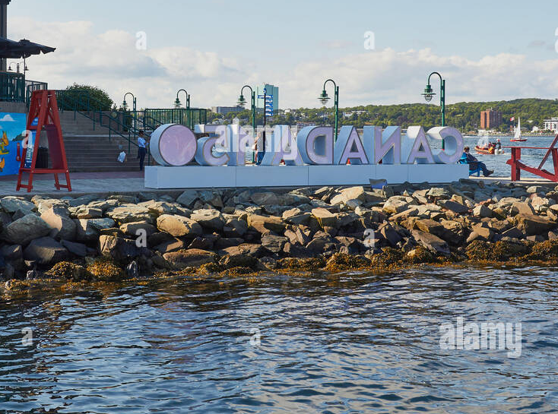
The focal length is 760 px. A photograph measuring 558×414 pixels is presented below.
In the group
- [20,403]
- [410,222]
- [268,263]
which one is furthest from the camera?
[410,222]

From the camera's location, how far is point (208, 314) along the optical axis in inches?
615

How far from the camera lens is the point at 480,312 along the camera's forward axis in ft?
53.0

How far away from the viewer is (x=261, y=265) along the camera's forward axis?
20877mm

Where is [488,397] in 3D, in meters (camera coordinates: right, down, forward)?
(2.93, 2.66, 10.90)

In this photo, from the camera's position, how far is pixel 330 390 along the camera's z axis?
11022 millimetres

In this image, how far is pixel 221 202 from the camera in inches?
1031

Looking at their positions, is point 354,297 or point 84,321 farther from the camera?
point 354,297

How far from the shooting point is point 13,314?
15.2 metres

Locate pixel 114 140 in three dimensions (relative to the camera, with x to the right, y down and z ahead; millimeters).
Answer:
(-7807, -3138, 35869)

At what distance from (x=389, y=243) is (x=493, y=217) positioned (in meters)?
5.17

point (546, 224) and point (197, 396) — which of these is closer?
point (197, 396)

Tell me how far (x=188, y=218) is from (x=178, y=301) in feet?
18.1

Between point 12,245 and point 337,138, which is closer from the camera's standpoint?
point 12,245

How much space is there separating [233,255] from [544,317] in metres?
8.34

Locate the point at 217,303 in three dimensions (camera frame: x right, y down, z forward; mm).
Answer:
(-1333, 2090, 16633)

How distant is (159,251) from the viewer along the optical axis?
823 inches

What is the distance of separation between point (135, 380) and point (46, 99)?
53.2 feet

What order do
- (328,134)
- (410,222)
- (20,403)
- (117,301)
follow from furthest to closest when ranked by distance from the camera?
(328,134), (410,222), (117,301), (20,403)

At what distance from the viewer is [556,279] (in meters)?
20.6

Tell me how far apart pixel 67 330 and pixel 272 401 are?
5204 millimetres

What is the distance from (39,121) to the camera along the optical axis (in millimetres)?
24849

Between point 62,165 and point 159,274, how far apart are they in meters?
8.34
